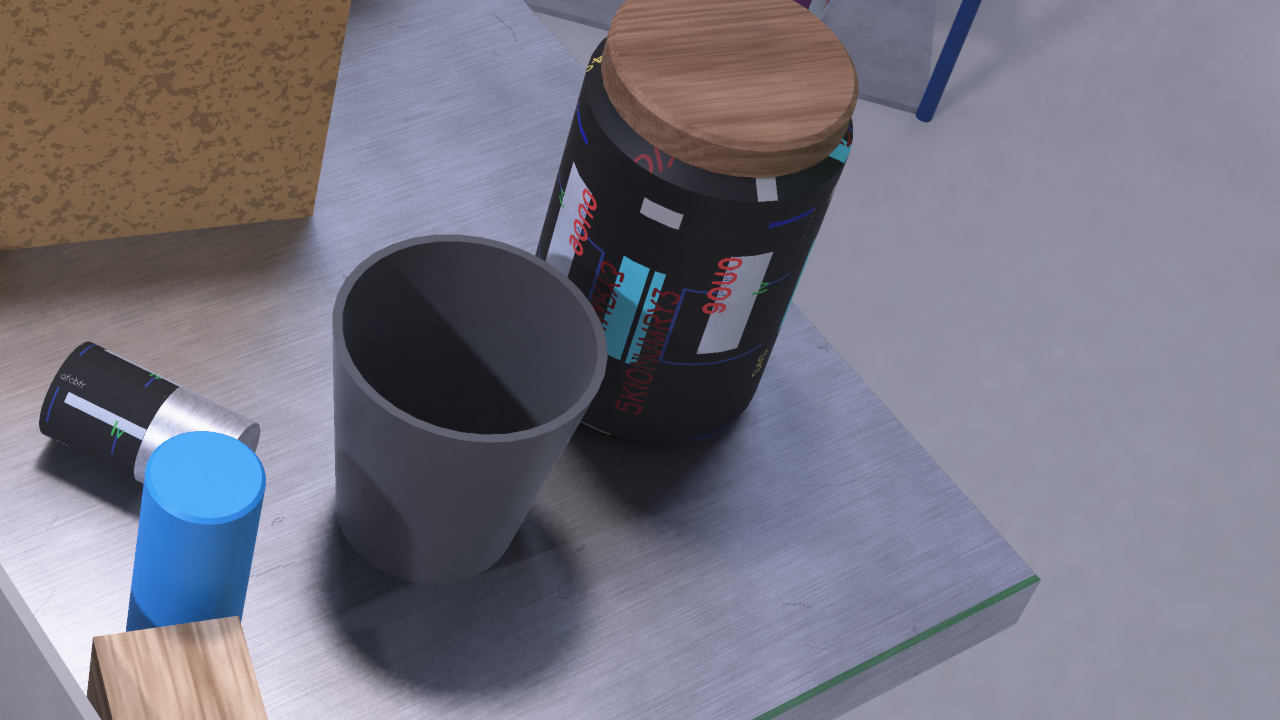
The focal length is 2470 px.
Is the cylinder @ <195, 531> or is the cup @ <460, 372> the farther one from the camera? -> the cup
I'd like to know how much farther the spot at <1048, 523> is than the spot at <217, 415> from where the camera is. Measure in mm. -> 1133 mm
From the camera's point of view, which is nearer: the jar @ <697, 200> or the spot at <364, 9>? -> the jar @ <697, 200>
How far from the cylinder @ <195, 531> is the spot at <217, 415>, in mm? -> 89 mm
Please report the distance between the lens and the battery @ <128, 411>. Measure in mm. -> 768 mm
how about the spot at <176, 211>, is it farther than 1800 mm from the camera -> no
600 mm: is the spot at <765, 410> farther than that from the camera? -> yes
